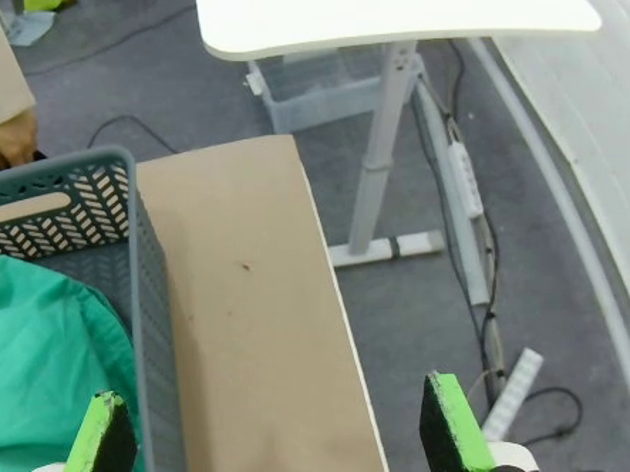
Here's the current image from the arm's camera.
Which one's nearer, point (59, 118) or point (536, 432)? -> point (536, 432)
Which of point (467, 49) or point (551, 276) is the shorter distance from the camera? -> point (551, 276)
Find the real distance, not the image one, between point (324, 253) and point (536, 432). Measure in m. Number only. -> 1.10
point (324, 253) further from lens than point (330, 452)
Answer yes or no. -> Yes
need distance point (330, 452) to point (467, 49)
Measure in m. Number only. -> 1.89
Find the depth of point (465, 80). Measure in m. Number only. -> 1.83
